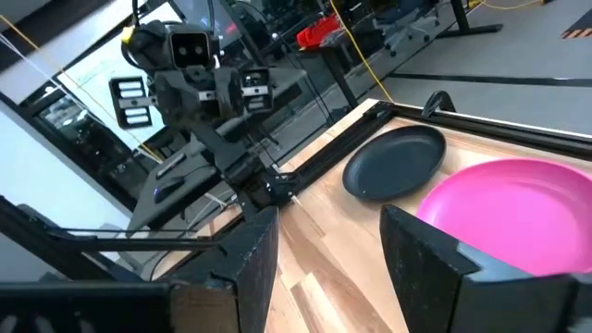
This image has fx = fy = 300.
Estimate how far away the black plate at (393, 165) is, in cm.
53.3
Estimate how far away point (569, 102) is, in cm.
162.8
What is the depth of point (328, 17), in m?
2.52
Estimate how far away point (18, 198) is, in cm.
265.9
